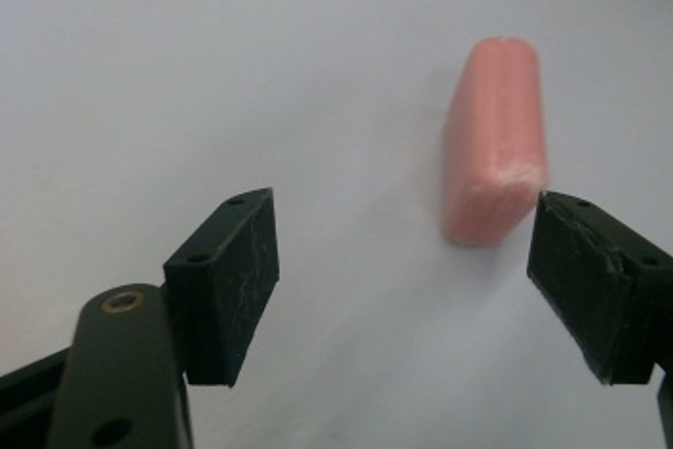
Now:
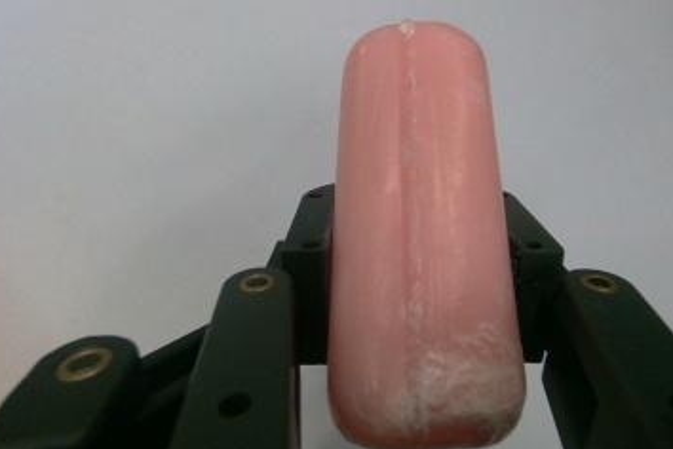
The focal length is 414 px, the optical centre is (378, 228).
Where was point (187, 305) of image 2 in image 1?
[151, 263]
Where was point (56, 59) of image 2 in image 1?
[22, 48]
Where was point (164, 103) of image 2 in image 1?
[128, 83]
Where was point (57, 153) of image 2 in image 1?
[25, 132]
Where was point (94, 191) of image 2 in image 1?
[61, 164]
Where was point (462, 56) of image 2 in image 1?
moved
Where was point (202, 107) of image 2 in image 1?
[164, 84]
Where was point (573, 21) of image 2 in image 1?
out of view
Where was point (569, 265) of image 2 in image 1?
hidden
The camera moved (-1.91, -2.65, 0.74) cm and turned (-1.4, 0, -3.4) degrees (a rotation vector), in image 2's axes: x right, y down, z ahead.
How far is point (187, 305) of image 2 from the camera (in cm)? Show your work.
In image 1: (151, 263)
Lens distortion: small
Corrected for the turn = (151, 263) rotated by (1.4, 0, 3.4) degrees = (150, 239)
Disparity in y = 239 − 305 = -66 px
Pixels from centre = 239 − 228 = 11 px
Depth = (focal length × move down − pixels from centre × move ahead) ÷ disparity = (414 × (-2.65) − 11 × 0.74) ÷ (-66) = (-1097.1 − 8.14) ÷ (-66) = -1105.24 ÷ (-66) = 16.7 cm
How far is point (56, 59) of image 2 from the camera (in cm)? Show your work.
In image 1: (22, 48)
Lens distortion: small
Corrected for the turn = (22, 48) rotated by (1.4, 0, 3.4) degrees = (30, 15)
Disparity in y = 15 − 59 = -44 px
Pixels from centre = 15 − 228 = -213 px
Depth = (focal length × move down − pixels from centre × move ahead) ÷ disparity = (414 × (-2.65) − (-213) × 0.74) ÷ (-44) = (-1097.1 − (-157.62)) ÷ (-44) = -939.48 ÷ (-44) = 21.4 cm
